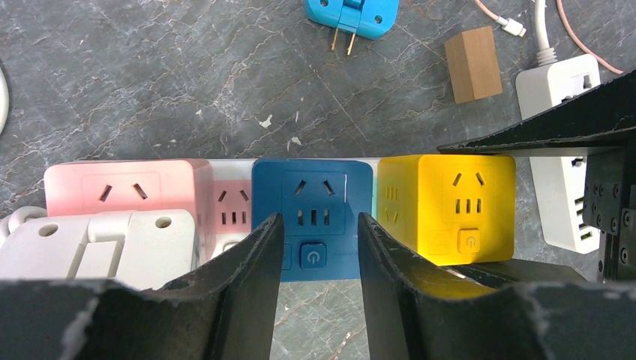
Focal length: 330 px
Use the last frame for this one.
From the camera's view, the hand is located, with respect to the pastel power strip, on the right.
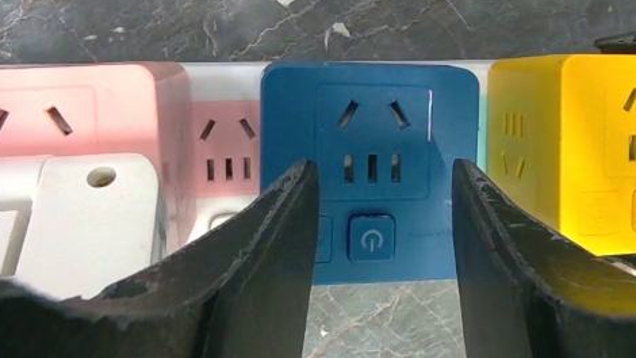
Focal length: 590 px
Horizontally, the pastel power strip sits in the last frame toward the left.
